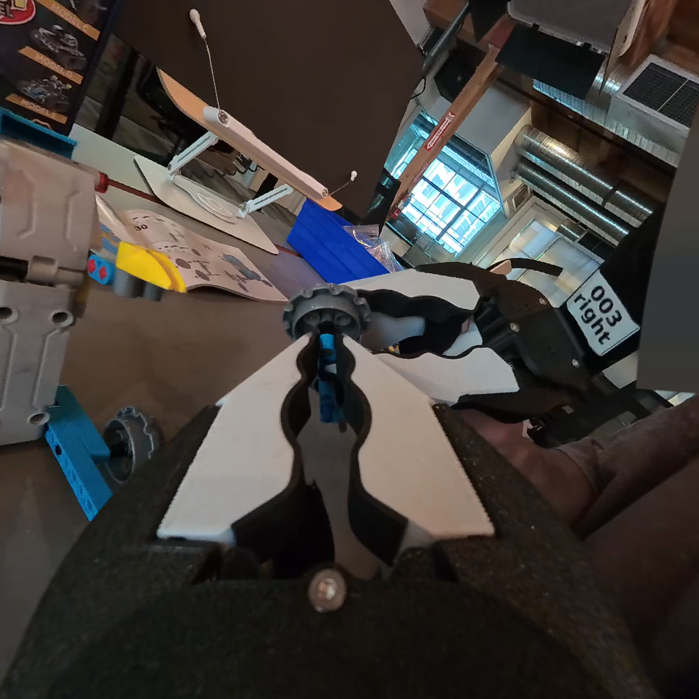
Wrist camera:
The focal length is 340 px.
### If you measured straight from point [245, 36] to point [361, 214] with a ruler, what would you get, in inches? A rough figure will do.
12 in

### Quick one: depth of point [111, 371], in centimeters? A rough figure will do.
21 cm

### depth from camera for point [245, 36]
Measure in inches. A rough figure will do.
17 in

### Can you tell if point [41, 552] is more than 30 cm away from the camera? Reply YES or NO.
NO

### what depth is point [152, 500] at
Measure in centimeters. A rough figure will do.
7 cm

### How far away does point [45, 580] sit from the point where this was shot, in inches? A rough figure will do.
5 in

